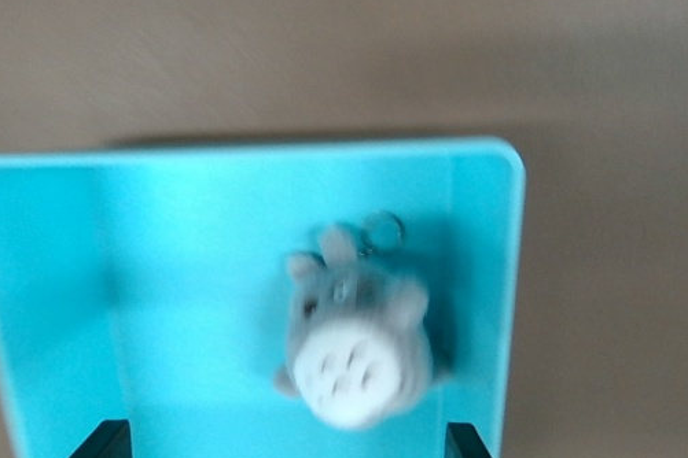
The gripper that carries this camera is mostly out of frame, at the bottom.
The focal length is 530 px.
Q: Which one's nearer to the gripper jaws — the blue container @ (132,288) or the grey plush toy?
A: The grey plush toy.
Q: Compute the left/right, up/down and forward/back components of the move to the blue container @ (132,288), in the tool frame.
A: Left 11.3 cm, up 2.3 cm, forward 18.3 cm.
